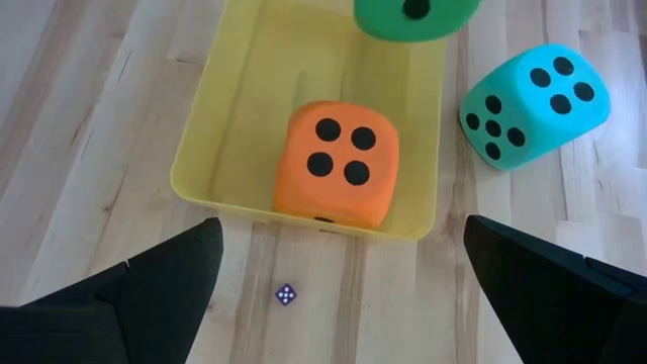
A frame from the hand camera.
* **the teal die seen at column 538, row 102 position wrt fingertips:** 158 millimetres to the right; 25 millimetres up; 161 millimetres forward
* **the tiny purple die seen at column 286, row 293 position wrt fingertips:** 37 millimetres to the left; 124 millimetres down; 124 millimetres forward
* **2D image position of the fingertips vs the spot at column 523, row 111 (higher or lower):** lower
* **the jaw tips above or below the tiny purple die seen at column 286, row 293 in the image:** above
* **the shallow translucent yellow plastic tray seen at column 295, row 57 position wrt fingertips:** 35 millimetres to the left; 57 millimetres up; 264 millimetres forward
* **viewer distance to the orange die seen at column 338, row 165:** 220 millimetres
